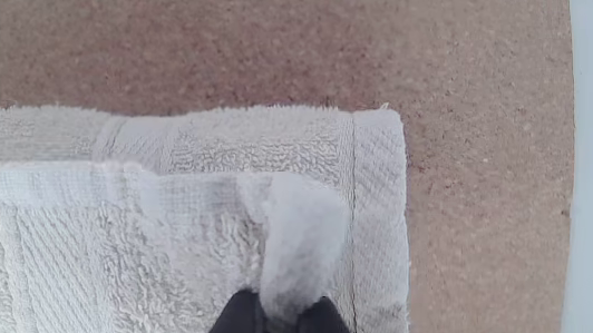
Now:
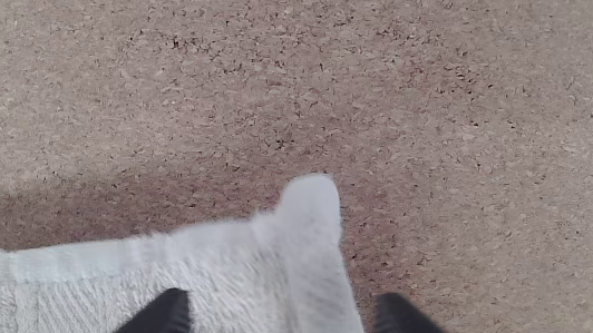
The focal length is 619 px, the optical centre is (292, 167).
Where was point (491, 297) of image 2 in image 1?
[444, 91]
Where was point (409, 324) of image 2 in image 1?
on the gripper
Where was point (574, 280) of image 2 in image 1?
[512, 89]
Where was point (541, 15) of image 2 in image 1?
out of view
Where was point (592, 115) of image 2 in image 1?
out of view
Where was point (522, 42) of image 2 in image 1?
out of view
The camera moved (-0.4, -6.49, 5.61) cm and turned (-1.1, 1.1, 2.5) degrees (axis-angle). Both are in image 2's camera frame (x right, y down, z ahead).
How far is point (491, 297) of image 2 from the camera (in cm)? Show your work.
Match in image 1: (444, 91)
Lens distortion: too large to triangulate
Depth by eye ≈ 14.6 cm
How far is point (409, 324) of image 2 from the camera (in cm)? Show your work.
Match in image 1: it moves with the camera, so can't triangulate
Depth by eye ≈ 7.8 cm
